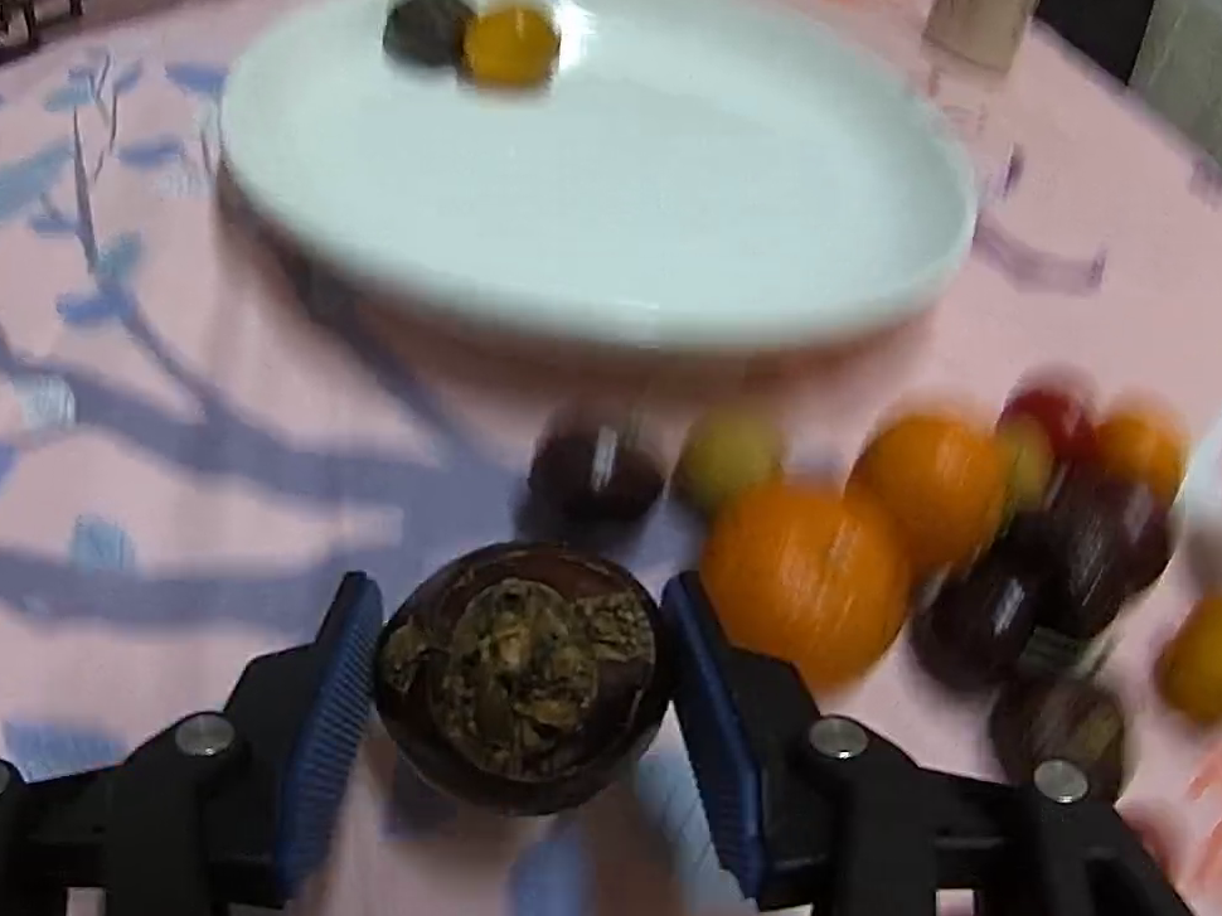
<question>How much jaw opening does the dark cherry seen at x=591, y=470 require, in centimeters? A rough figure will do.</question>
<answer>3 cm</answer>
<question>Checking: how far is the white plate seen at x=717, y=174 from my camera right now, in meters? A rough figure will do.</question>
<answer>0.26 m</answer>
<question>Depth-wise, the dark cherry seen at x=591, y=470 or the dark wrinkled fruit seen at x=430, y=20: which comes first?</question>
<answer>The dark cherry</answer>
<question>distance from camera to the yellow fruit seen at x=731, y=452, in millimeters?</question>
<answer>162 mm</answer>
